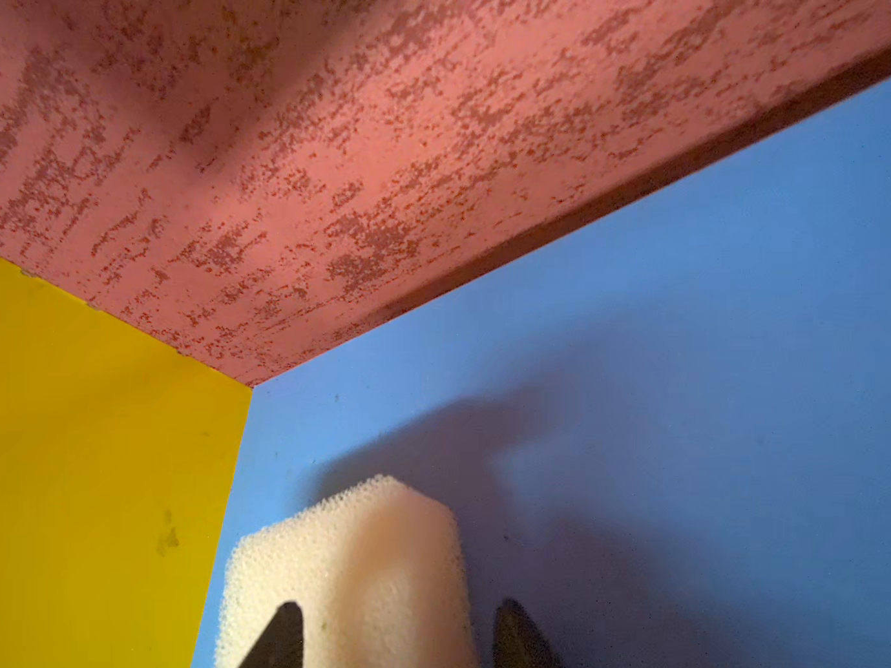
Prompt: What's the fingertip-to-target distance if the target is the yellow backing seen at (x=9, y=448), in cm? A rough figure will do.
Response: 14

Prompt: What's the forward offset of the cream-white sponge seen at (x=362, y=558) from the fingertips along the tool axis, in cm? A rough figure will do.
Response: 3

